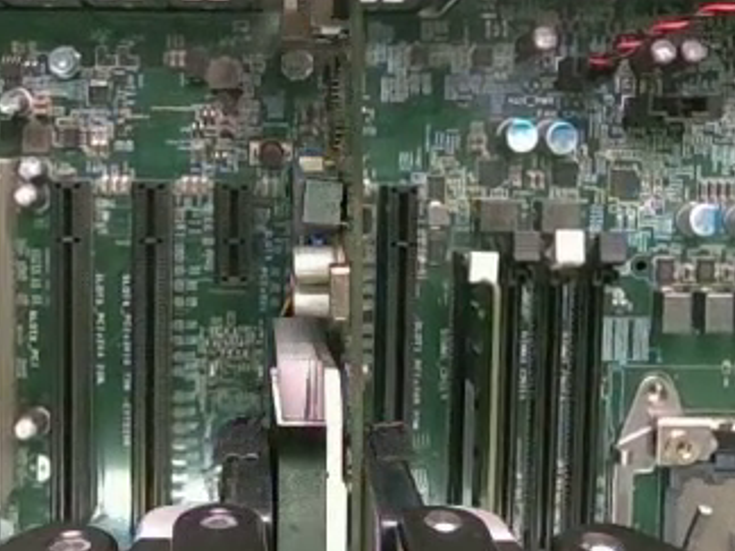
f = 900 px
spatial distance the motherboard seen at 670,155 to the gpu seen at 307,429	5.4 inches
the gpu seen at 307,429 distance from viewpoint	5.4 inches
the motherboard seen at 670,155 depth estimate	9.2 inches
